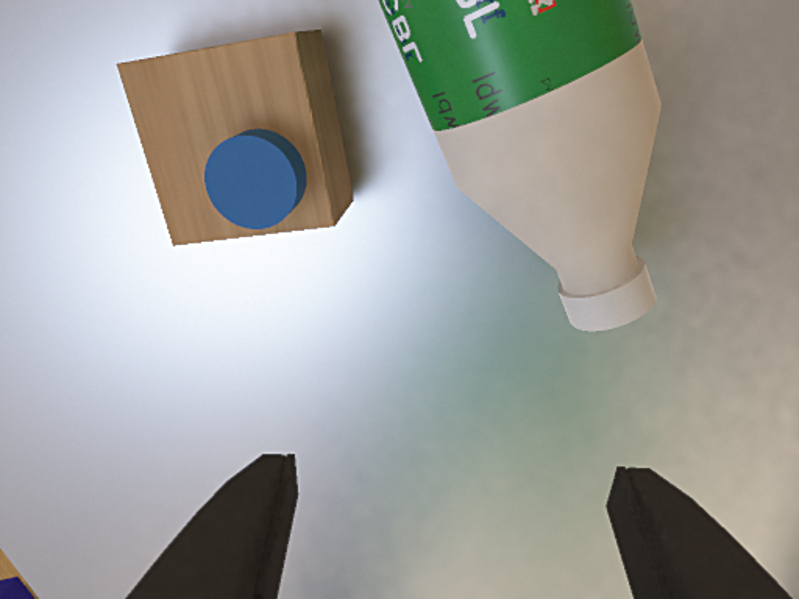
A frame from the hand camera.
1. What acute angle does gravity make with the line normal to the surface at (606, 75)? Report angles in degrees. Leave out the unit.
33
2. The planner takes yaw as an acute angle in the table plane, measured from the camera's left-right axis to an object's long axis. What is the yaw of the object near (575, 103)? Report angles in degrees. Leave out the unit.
66
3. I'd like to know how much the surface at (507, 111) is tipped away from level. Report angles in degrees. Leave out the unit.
16
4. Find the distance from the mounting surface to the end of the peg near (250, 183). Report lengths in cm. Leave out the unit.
1.3
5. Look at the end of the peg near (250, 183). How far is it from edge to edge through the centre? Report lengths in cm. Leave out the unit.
3.1
